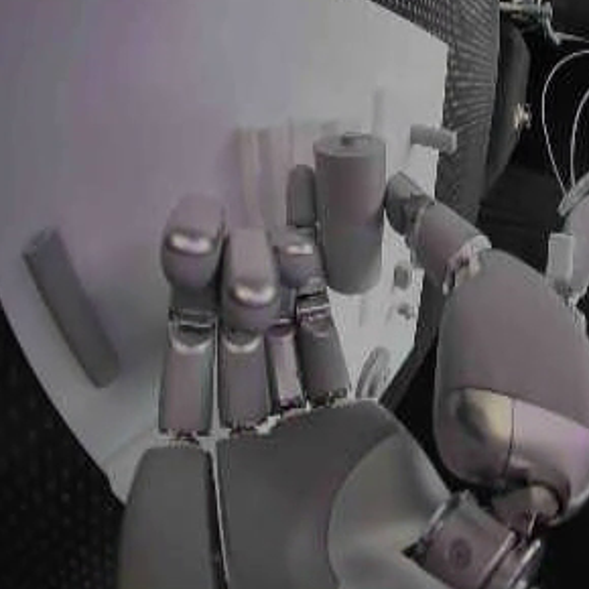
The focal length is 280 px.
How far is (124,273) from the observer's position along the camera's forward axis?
103mm

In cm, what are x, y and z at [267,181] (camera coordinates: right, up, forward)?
(-1.5, 4.5, 13.4)

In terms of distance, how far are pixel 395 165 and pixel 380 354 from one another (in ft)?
0.57

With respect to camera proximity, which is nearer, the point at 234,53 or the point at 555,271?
the point at 234,53

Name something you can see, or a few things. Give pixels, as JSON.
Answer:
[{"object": "small grey cylinder", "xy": [346, 212]}]

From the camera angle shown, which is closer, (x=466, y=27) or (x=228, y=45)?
(x=228, y=45)

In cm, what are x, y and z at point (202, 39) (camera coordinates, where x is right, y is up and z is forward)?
(-4.2, 7.9, 8.8)

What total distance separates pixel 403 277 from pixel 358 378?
104 mm

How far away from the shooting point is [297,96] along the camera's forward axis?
0.415 ft

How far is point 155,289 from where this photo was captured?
4.50 inches

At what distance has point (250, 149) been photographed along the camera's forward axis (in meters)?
0.12

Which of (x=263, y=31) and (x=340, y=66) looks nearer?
(x=263, y=31)

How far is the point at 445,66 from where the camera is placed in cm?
22.8

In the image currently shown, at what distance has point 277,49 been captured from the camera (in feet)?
0.36

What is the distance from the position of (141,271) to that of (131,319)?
1.8 centimetres

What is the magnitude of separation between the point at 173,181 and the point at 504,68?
131.4cm

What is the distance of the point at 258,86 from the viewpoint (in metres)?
0.11

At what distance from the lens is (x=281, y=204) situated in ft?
0.47
